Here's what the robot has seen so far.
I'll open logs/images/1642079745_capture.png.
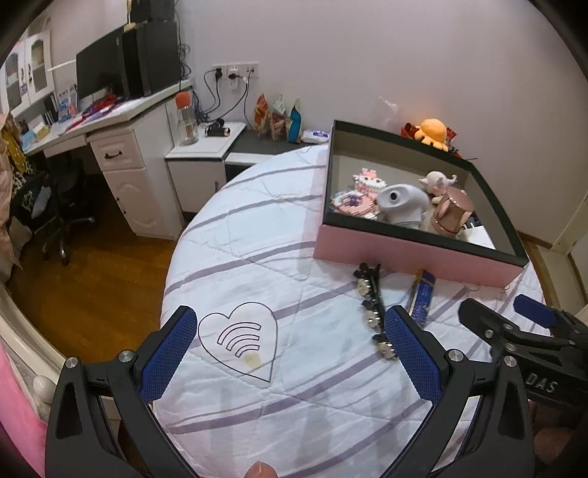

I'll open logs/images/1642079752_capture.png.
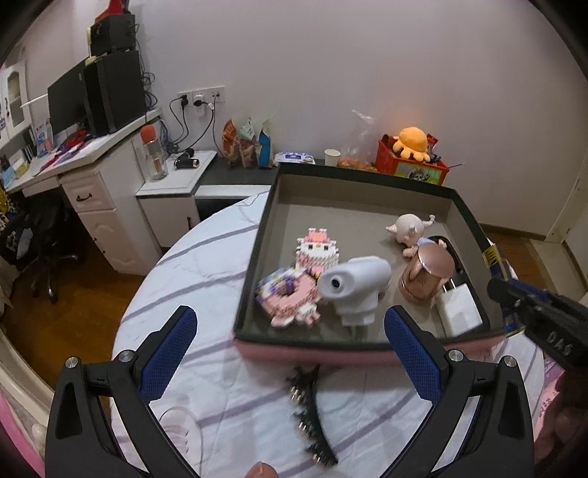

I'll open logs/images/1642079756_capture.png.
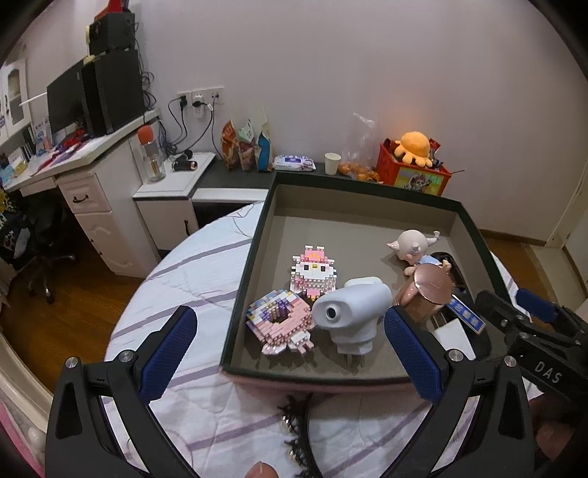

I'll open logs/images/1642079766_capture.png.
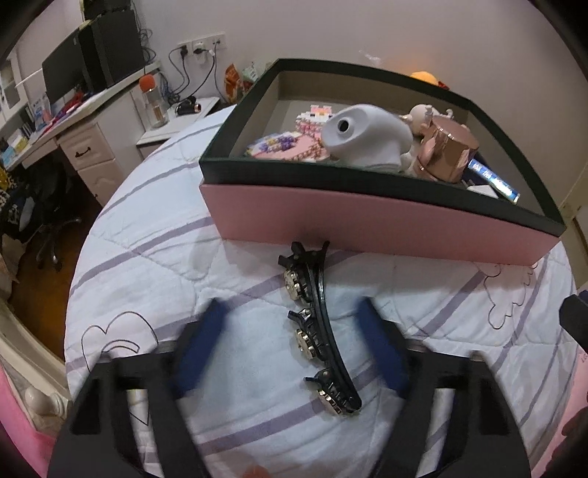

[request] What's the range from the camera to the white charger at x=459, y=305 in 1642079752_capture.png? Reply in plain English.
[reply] The distance from the camera to the white charger at x=459, y=305 in 1642079752_capture.png is 0.179 m.
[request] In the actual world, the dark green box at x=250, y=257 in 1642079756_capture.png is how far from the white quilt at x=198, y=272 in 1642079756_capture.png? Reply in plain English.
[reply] A straight line from the dark green box at x=250, y=257 in 1642079756_capture.png to the white quilt at x=198, y=272 in 1642079756_capture.png would be 0.088 m long.
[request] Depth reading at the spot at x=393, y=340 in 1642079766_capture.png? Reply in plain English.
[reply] The spot at x=393, y=340 in 1642079766_capture.png lies at roughly 0.077 m from the camera.
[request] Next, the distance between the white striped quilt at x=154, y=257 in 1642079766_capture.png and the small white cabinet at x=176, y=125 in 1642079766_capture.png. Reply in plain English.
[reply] Between the white striped quilt at x=154, y=257 in 1642079766_capture.png and the small white cabinet at x=176, y=125 in 1642079766_capture.png, the distance is 0.936 m.
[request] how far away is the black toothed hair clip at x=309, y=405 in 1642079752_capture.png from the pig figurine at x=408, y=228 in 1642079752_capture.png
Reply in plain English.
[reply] The pig figurine at x=408, y=228 in 1642079752_capture.png and the black toothed hair clip at x=309, y=405 in 1642079752_capture.png sit about 0.216 m from each other.
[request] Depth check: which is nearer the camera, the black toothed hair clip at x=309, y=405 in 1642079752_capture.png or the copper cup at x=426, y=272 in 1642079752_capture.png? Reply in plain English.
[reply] Checking the black toothed hair clip at x=309, y=405 in 1642079752_capture.png against the copper cup at x=426, y=272 in 1642079752_capture.png, the one with less depth is the black toothed hair clip.
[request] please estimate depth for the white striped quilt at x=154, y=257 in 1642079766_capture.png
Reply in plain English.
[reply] The distance from the camera to the white striped quilt at x=154, y=257 in 1642079766_capture.png comes out to 0.129 m.
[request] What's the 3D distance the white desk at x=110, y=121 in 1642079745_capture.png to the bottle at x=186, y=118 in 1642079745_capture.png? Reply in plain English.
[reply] The estimated distance from the bottle at x=186, y=118 in 1642079745_capture.png to the white desk at x=110, y=121 in 1642079745_capture.png is 0.361 m.
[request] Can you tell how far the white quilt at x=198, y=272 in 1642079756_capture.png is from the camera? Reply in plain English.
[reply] The range from the camera to the white quilt at x=198, y=272 in 1642079756_capture.png is 0.237 m.
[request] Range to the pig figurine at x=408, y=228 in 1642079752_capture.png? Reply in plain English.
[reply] The pig figurine at x=408, y=228 in 1642079752_capture.png is at a depth of 0.243 m.
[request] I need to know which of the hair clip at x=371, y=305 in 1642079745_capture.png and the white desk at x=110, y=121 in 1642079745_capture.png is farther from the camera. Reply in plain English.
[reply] Between the hair clip at x=371, y=305 in 1642079745_capture.png and the white desk at x=110, y=121 in 1642079745_capture.png, the one lying at greater depth is the white desk.
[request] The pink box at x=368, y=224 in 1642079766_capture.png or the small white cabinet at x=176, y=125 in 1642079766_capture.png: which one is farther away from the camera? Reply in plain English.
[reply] Of the pink box at x=368, y=224 in 1642079766_capture.png and the small white cabinet at x=176, y=125 in 1642079766_capture.png, the one sitting further away is the small white cabinet.
